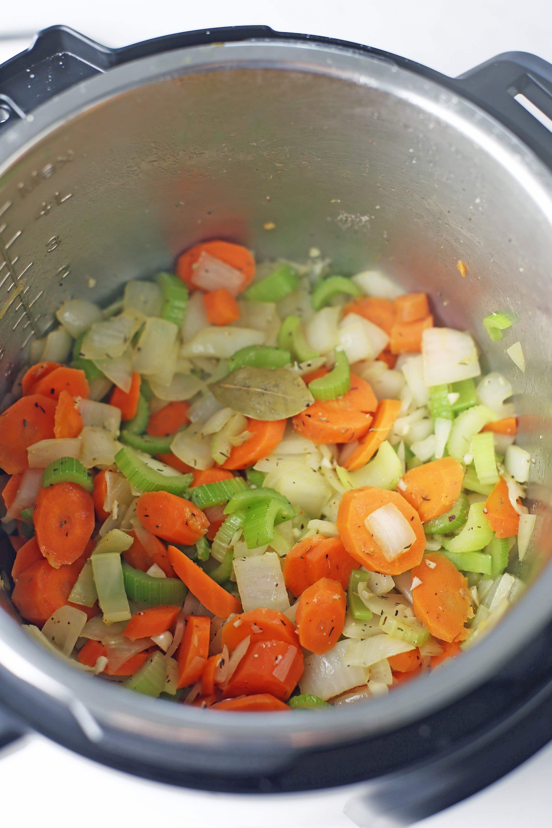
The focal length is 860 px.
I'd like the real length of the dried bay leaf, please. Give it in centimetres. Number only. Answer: 4.6
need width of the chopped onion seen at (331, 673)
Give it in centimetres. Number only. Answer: 1.7
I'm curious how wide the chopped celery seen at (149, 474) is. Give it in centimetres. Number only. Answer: 1.4
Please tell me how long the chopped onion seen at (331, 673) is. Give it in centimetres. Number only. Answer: 3.8
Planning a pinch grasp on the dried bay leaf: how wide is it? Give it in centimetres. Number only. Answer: 2.3
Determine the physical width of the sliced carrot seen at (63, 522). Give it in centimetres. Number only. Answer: 2.4
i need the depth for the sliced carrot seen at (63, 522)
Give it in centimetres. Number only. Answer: 34.5
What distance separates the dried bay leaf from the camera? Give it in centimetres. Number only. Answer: 37.9
